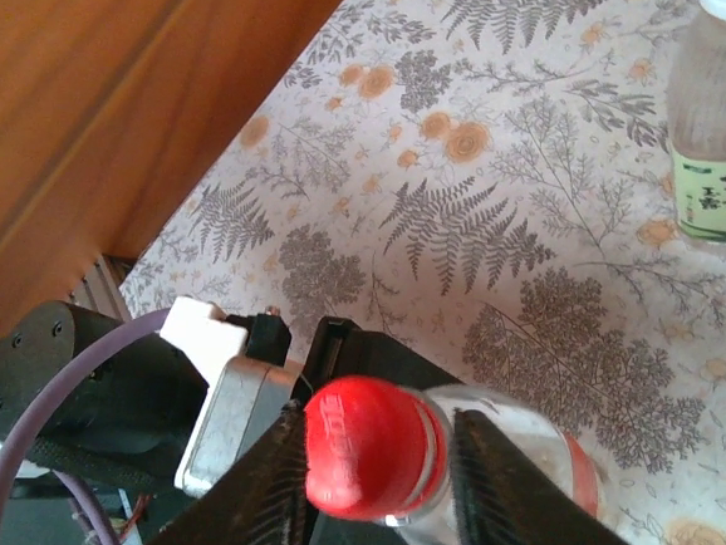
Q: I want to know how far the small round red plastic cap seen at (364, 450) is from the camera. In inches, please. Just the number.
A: 4.0
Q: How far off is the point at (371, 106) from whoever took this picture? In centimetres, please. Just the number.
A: 51.0
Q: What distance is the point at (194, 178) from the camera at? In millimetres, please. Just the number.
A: 701
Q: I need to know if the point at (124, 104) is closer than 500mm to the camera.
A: No.
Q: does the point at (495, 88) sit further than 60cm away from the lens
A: No.
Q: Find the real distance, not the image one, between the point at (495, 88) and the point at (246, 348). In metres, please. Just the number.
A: 0.355
